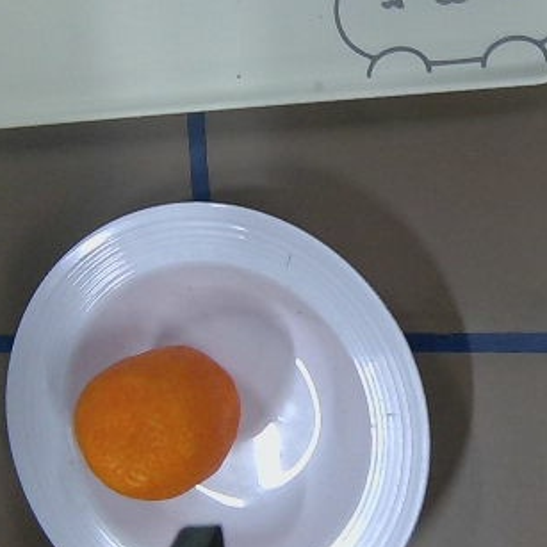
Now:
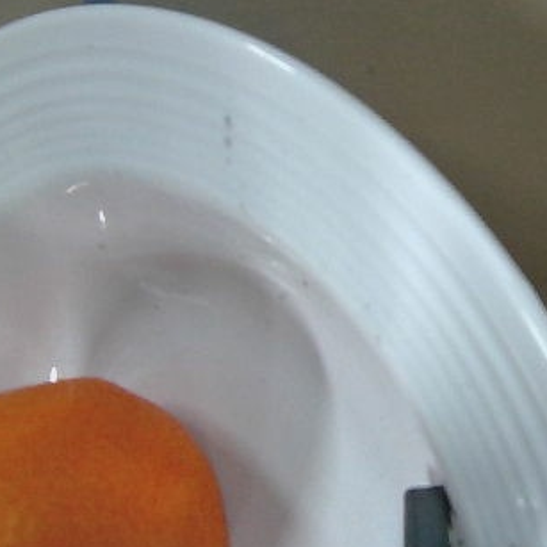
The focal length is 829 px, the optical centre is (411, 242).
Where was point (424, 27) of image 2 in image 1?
[353, 220]
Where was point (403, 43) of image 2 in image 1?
[344, 223]
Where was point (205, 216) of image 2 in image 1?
[258, 278]
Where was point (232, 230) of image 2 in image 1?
[268, 285]
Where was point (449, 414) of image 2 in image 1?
[356, 360]
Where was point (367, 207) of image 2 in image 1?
[338, 290]
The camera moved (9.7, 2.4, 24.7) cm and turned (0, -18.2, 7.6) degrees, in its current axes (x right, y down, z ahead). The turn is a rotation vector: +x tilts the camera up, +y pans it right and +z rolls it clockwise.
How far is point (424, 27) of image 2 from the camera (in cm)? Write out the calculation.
Same point in image 1: (353, 220)
Lens distortion: small
Corrected for the turn = (353, 220) rotated by (0, 18.2, -7.6) degrees = (617, 210)
Disparity in x = 617 − 424 = 193 px
Pixels from centre = 617 − 411 = 206 px
Depth = (focal length × move right − pixels from centre × move ahead) / disparity = (829 × 9.7 − 206 × 24.7) / 193 = (8041.3 − 5088.2) / 193 = 2953.1 / 193 = 15.3 cm
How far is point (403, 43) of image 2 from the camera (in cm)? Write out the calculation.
Same point in image 1: (344, 223)
Lens distortion: small
Corrected for the turn = (344, 223) rotated by (0, 18.2, -7.6) degrees = (608, 214)
Disparity in x = 608 − 403 = 205 px
Pixels from centre = 608 − 411 = 197 px
Depth = (focal length × move right − pixels from centre × move ahead) / disparity = (829 × 9.7 − 197 × 24.7) / 205 = (8041.3 − 4865.9) / 205 = 3175.4 / 205 = 15.5 cm
